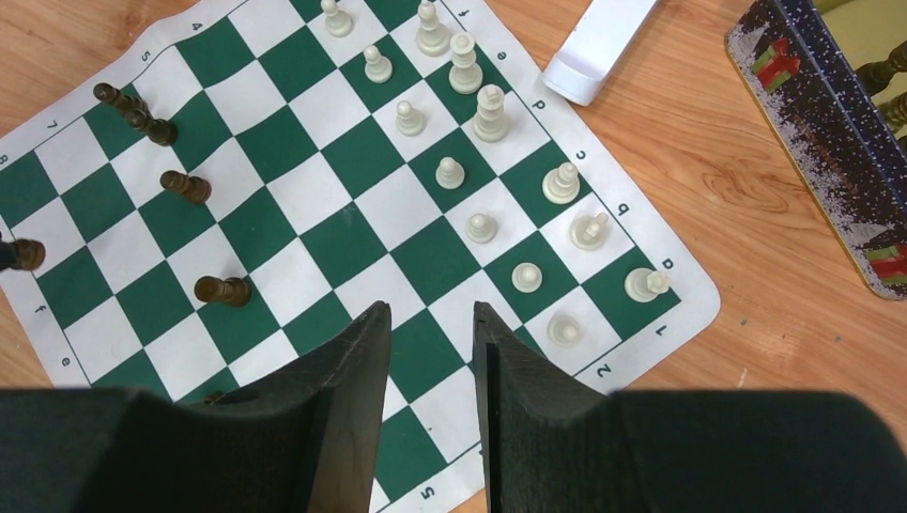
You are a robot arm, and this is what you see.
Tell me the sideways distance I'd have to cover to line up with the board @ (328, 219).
Just about 63 mm to the left.
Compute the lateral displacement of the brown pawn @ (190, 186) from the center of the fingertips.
My estimate is 140 mm to the left.
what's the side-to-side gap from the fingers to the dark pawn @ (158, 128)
Best guess: 164 mm to the left.
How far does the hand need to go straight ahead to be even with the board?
Something like 103 mm.
